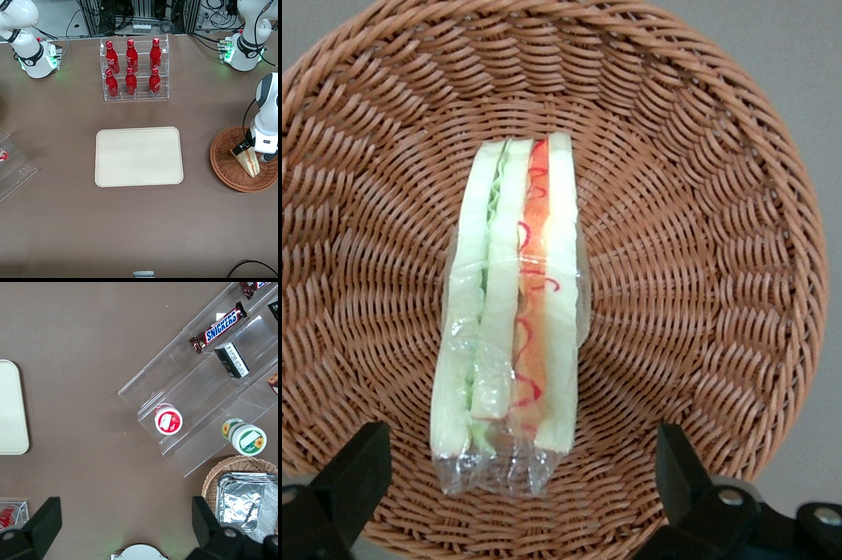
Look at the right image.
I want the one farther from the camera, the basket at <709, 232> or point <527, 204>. That's the basket at <709, 232>.
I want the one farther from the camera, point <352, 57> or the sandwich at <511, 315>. That's point <352, 57>.
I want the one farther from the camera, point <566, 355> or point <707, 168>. That's point <707, 168>.
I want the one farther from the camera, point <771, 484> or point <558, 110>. That's point <771, 484>.
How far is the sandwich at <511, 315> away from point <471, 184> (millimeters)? Somewhere around 74 millimeters.
